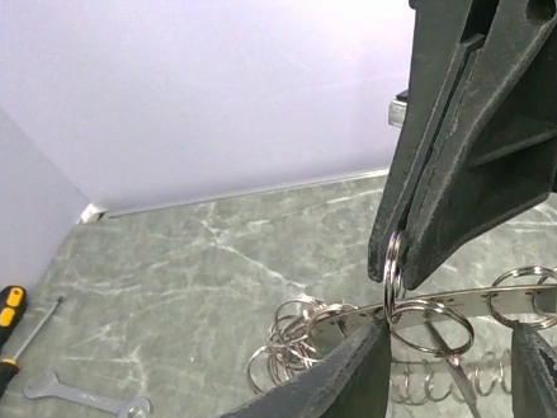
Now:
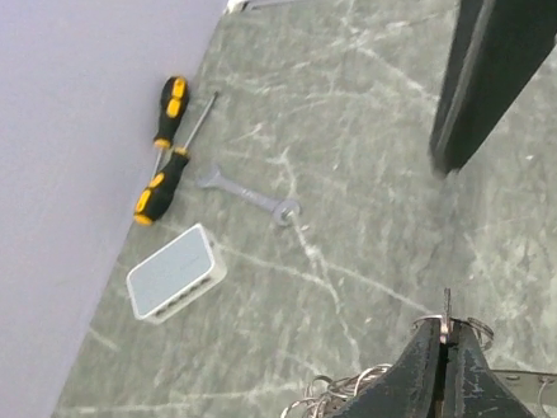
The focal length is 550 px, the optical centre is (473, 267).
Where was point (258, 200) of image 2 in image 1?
[101, 402]
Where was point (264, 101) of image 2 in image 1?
[115, 301]
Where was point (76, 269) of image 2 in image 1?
out of view
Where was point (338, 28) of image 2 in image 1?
[197, 230]
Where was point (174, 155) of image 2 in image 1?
[0, 367]
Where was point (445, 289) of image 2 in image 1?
out of view
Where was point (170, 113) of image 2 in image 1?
[1, 323]
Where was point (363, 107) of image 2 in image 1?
[223, 298]
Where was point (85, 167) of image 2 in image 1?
out of view
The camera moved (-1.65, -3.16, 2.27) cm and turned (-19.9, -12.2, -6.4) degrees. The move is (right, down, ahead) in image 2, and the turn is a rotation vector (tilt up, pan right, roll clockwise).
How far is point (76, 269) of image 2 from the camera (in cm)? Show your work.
In image 1: out of view, so can't triangulate
Depth ≈ 62.0 cm
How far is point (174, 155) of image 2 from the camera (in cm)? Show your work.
In image 1: (0, 367)
Lens distortion: too large to triangulate
Depth ≈ 67.5 cm
